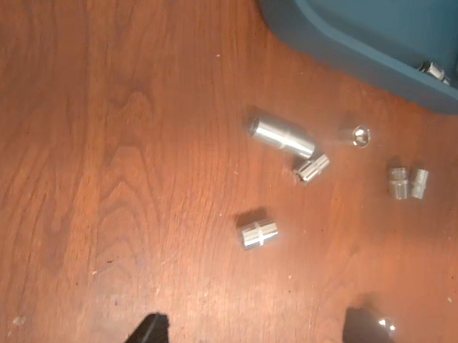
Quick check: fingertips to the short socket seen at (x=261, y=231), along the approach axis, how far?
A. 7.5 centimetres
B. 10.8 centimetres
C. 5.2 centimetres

B.

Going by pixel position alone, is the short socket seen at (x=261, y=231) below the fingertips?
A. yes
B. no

B.

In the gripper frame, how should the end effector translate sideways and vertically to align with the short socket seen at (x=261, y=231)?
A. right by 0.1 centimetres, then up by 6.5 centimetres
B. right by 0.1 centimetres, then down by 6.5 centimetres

B.

